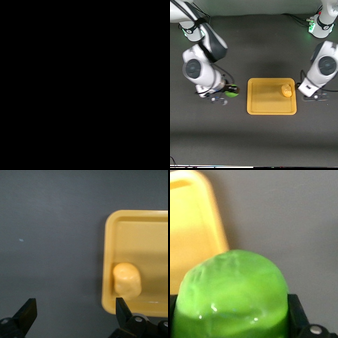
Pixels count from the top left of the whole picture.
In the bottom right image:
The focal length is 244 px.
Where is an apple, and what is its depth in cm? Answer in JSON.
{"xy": [228, 309], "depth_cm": 12.1}
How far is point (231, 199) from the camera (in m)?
0.35
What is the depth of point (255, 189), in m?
0.34
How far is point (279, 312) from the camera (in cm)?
13.1
